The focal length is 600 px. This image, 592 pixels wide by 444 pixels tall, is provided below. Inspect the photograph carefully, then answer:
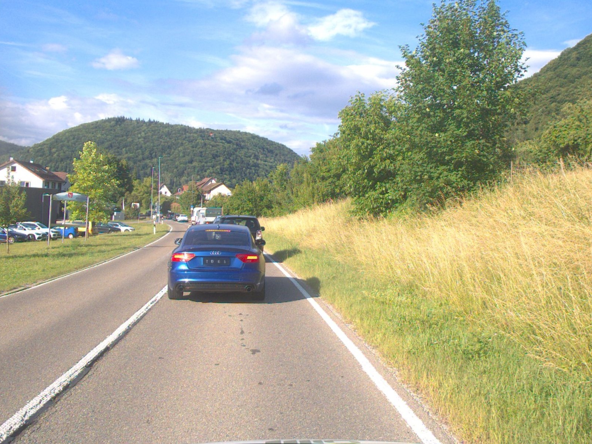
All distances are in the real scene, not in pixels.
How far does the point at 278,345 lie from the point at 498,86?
16695mm

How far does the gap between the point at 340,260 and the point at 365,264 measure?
2.72 ft

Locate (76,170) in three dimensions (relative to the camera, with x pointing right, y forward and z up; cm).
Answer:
(-1917, 5170, 428)

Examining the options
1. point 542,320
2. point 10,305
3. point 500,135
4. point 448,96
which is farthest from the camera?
point 500,135

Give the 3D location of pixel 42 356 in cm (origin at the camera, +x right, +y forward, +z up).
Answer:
(-273, 638, -139)

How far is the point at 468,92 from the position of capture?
69.0 ft

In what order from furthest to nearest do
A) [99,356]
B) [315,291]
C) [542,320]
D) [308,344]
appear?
[315,291]
[308,344]
[542,320]
[99,356]

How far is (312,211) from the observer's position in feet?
138

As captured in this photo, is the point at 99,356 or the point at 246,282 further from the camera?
the point at 246,282

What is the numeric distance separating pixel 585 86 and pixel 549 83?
6286 cm

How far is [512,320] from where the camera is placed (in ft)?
26.5

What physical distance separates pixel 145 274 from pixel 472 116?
12358mm

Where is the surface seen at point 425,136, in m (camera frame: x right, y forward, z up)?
(4.42, 20.52, 2.79)

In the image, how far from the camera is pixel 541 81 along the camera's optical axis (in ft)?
69.0

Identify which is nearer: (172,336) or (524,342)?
(524,342)

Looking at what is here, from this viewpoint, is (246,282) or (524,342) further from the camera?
(246,282)

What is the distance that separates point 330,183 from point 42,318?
49838mm

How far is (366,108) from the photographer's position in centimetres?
2874

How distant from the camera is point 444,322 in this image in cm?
803

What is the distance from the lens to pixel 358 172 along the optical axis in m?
28.3

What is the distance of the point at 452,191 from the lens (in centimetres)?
2036

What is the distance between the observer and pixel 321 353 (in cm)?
695

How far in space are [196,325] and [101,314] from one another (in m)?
1.78
